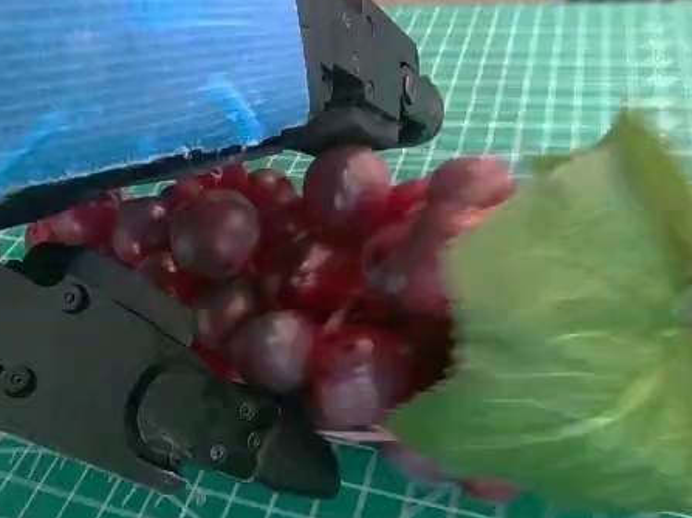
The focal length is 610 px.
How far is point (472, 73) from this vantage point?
0.26m

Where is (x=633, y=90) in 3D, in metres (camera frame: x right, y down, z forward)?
(0.112, -0.066, 0.241)

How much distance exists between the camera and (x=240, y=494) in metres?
0.14

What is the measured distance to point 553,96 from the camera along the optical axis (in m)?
0.24

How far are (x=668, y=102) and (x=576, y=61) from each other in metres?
0.05

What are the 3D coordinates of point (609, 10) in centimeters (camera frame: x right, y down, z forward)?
(12.6, -12.0, 29.6)

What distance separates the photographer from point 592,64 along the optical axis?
259 millimetres

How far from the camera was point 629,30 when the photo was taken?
10.94 inches

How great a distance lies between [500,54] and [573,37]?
0.116 feet

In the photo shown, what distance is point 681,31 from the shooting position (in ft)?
0.89

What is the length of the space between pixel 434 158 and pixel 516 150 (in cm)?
2.9

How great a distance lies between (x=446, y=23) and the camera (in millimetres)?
305

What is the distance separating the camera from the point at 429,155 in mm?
224

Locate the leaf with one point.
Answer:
(585, 322)
